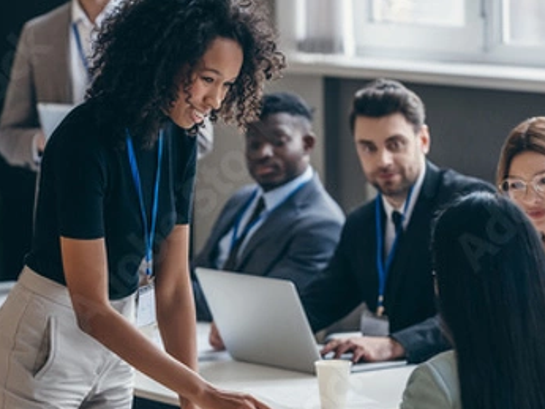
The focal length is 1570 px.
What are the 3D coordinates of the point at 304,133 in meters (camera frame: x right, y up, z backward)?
(0.09, 0.20, -4.53)

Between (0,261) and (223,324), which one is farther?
(0,261)

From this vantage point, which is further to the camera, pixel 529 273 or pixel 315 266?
pixel 315 266

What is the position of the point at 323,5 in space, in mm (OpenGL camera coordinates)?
(174, 686, -5440)

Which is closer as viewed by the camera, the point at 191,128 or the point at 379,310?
the point at 191,128

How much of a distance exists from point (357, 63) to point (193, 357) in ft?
7.78

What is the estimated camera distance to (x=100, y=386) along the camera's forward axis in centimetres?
303

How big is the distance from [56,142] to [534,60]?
7.84ft

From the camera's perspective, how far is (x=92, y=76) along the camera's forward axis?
3023mm

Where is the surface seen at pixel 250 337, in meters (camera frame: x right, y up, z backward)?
(-0.05, -0.32, -3.82)

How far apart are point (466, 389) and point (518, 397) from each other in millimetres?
74

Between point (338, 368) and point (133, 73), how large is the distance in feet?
2.62

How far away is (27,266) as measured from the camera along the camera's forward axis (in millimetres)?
2972

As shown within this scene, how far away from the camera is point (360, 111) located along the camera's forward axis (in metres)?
4.15

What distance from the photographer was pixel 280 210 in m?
4.48

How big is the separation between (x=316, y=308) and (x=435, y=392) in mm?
2026

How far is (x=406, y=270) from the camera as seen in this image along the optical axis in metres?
4.02

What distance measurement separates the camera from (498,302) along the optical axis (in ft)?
7.38

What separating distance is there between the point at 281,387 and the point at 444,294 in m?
1.35

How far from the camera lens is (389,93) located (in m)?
4.11

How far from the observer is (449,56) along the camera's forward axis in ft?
17.1

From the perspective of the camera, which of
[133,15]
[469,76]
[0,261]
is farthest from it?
[0,261]

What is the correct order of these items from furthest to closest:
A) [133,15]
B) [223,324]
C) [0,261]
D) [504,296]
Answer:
[0,261], [223,324], [133,15], [504,296]
